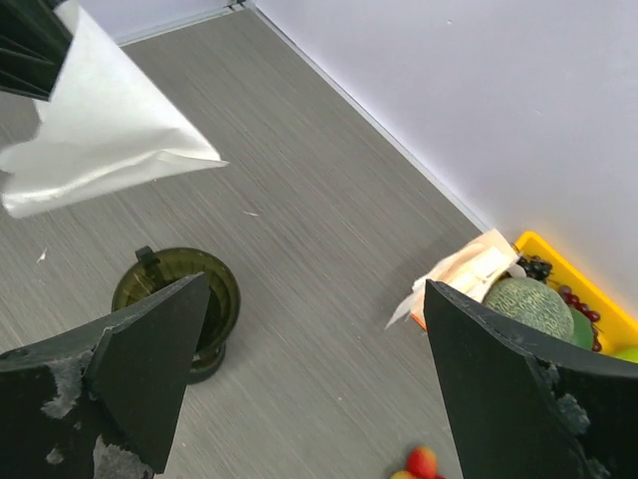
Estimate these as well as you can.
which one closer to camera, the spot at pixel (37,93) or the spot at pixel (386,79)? The spot at pixel (37,93).
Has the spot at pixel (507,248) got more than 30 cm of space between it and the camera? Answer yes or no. Yes.
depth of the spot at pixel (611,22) 46.9 cm.
